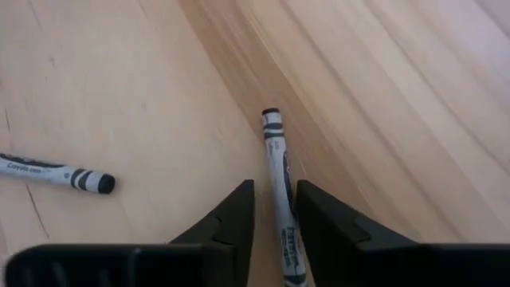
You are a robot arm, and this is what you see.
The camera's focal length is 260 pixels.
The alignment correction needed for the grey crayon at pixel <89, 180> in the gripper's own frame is 7 cm to the left and 1 cm up.
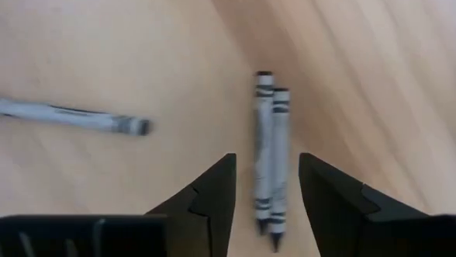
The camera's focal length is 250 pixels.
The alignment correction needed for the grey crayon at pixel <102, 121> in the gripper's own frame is 8 cm to the left and 1 cm up.
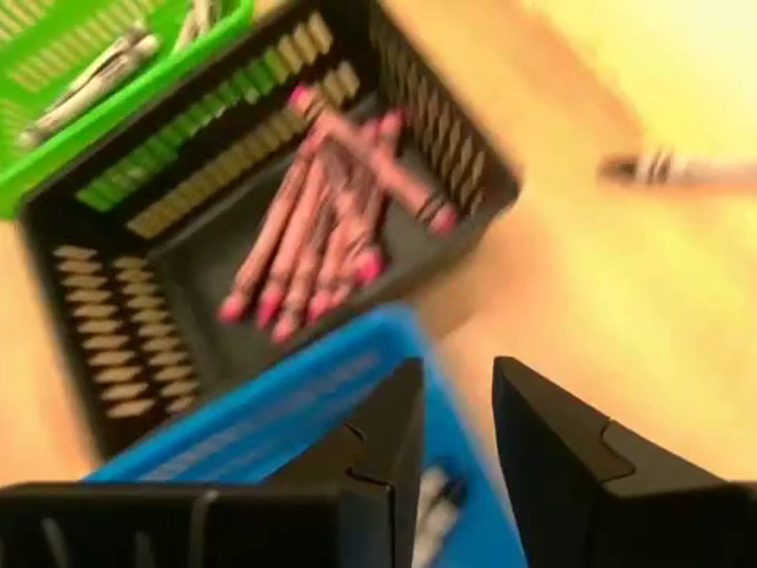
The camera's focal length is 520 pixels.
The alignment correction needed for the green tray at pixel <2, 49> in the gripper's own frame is 21 cm to the left and 8 cm up.
